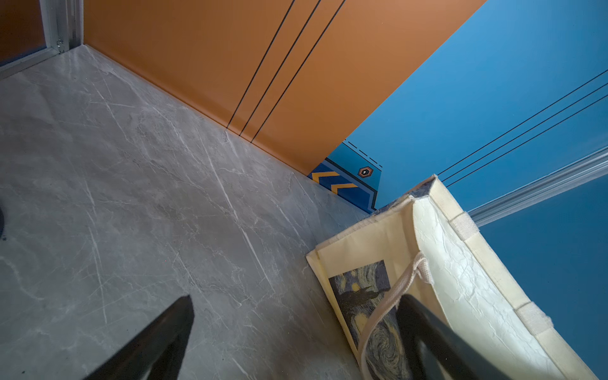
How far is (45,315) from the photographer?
224mm

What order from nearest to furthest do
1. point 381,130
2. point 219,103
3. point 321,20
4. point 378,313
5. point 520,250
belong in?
point 378,313 < point 321,20 < point 219,103 < point 381,130 < point 520,250

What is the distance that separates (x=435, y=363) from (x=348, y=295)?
1.039 feet

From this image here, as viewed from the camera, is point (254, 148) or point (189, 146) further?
point (254, 148)

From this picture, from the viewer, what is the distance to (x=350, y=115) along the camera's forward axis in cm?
53.8

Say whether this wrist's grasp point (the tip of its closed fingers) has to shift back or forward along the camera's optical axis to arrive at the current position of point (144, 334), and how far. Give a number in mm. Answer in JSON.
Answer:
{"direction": "back", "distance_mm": 27}

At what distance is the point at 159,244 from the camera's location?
322 millimetres

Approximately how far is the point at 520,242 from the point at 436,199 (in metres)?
0.53

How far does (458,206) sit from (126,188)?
0.56 m

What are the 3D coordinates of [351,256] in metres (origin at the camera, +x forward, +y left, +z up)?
(0.368, -0.094, -0.114)

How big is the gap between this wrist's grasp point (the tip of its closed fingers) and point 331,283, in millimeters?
355

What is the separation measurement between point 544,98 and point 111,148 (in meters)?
0.91

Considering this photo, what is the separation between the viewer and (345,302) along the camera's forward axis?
38.3 cm

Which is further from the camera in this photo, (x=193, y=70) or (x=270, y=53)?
(x=193, y=70)

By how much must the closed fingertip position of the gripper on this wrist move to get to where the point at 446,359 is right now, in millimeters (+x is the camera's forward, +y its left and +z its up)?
(-25, -49, -3)

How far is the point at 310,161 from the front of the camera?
647 millimetres

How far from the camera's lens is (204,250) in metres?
0.36

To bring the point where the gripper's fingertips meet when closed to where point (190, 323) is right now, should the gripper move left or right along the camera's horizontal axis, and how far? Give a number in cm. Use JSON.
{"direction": "left", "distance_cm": 4.6}

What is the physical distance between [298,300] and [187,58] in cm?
52.7

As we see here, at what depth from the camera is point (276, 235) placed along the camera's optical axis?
1.528 ft

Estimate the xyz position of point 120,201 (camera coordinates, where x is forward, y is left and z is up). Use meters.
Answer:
(0.320, 0.266, -0.022)

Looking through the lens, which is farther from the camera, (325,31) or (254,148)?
(254,148)

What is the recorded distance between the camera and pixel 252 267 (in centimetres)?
39.4

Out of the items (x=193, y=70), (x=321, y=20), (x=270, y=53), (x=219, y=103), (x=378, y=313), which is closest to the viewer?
(x=378, y=313)

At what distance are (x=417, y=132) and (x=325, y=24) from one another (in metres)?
0.35

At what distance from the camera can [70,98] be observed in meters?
0.35

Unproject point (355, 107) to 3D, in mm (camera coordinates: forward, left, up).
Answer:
(523, -143, 181)
